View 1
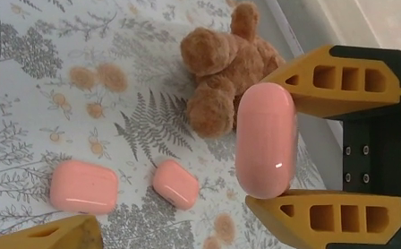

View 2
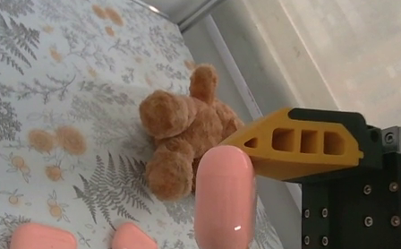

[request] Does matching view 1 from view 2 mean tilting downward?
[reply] yes
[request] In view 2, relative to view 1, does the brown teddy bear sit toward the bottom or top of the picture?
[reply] bottom
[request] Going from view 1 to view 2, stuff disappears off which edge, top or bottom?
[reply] bottom
